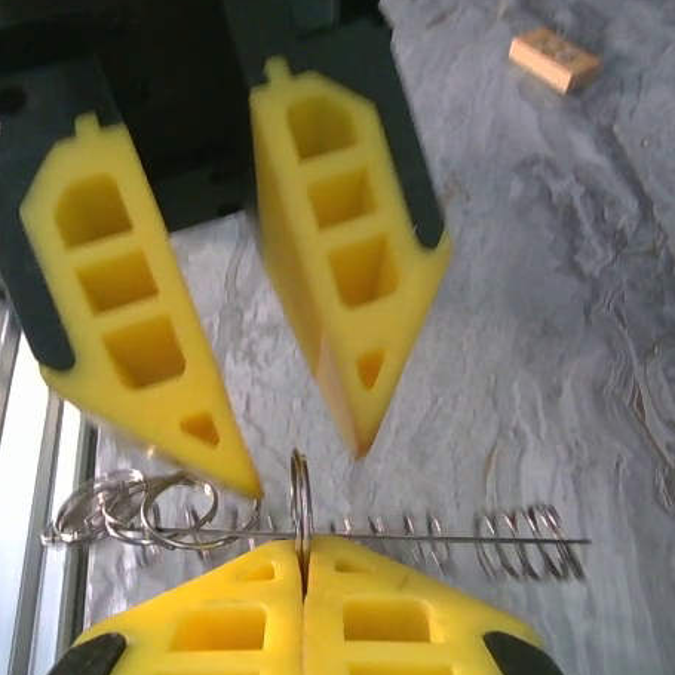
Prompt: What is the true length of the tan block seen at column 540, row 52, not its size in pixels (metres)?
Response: 0.064 metres

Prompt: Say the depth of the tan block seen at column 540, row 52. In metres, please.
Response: 0.418 metres

